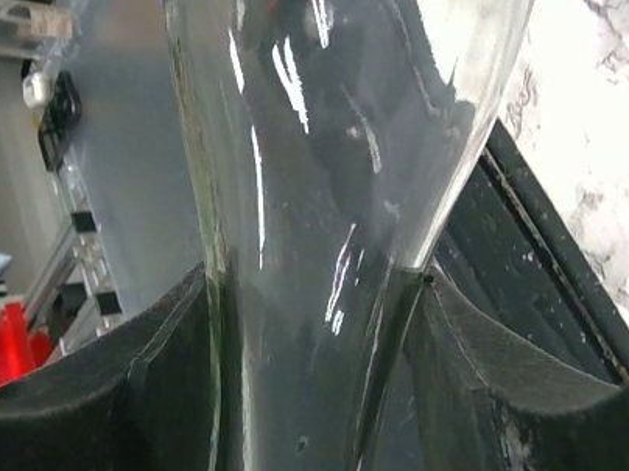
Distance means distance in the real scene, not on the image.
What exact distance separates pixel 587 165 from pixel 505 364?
0.267m

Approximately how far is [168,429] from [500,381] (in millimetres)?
48

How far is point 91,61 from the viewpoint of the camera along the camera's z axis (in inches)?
30.93

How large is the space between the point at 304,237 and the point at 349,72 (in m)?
0.032

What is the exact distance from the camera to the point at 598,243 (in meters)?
0.316

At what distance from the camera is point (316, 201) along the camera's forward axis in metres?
0.115

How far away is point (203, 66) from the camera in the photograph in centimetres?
11.8

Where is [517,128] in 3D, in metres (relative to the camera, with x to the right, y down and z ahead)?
(0.118, -0.062, 0.345)

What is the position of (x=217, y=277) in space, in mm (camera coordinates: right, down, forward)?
(-20, 8, 127)

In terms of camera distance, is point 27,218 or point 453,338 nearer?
point 453,338

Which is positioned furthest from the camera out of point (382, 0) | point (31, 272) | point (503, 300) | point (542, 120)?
point (31, 272)

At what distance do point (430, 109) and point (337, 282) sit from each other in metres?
0.038

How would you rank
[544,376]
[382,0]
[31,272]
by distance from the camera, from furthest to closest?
1. [31,272]
2. [382,0]
3. [544,376]

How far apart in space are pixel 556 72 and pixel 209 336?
0.277 metres

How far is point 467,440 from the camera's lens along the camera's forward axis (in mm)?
83

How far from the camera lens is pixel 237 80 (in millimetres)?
114

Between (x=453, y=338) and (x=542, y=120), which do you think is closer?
(x=453, y=338)

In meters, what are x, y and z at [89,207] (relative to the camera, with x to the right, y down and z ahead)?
(-0.296, -0.038, 0.818)

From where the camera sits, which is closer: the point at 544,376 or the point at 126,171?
the point at 544,376

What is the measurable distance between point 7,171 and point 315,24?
8.076 feet

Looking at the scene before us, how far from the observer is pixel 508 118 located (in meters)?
0.349

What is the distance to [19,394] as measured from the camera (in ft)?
0.251

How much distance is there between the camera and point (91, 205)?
32.16 inches
